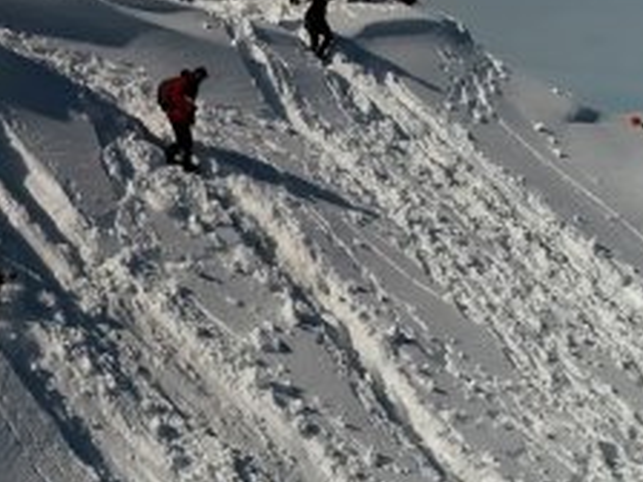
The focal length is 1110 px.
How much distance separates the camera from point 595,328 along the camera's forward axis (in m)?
17.0

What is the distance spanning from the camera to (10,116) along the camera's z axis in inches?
584

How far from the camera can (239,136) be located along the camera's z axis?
17890mm

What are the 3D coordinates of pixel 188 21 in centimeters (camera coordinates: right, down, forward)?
(-257, -422, 2113)

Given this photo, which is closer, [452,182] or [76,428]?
[76,428]

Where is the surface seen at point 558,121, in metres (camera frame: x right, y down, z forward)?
(4.84, -2.49, 24.36)

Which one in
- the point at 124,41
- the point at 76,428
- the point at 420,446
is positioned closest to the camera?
the point at 76,428

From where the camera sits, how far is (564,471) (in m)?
13.3

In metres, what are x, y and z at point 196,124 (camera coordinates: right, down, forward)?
(-2.00, -1.86, 17.59)

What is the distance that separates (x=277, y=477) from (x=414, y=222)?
295 inches

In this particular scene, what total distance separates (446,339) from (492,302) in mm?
1735

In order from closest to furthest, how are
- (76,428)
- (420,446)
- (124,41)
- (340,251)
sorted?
(76,428) → (420,446) → (340,251) → (124,41)

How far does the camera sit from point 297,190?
55.0 ft

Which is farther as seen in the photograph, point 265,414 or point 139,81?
point 139,81

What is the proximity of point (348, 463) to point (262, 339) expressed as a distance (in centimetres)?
197

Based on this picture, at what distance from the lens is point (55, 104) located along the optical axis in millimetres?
15621

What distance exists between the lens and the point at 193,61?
1945cm

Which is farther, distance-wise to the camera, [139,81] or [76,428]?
[139,81]

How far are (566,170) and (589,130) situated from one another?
8.21 feet

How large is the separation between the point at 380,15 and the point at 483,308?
1043cm

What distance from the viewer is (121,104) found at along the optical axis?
16.9 metres

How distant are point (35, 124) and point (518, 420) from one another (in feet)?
24.3

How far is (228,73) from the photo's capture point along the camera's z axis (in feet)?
65.3
